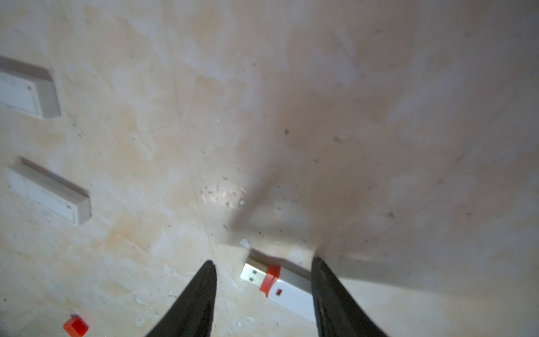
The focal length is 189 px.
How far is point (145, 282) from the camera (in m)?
0.143
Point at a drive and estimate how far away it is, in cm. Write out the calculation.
Position in the image: (287, 287)
Endpoints: (274, 302), (291, 271)
Apparent span = sqrt((291 - 274)^2 + (302 - 271)^2) = 35 px
True span: about 2.1 cm
Depth = focal length * true span / apparent span = 189 * 2.1 / 35 = 11.3 cm
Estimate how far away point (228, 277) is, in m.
0.120
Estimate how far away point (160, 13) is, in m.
0.076
